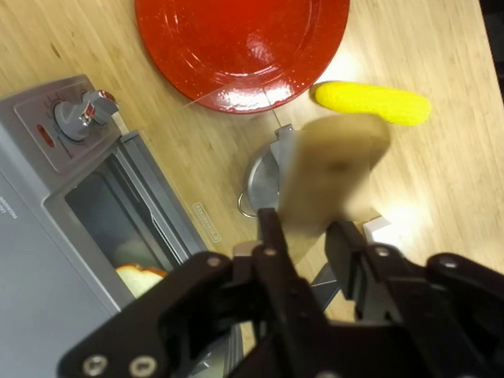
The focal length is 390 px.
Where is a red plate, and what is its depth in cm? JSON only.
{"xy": [246, 45], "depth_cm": 50.3}
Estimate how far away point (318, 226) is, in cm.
16.6
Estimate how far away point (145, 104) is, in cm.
51.9
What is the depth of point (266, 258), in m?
0.123
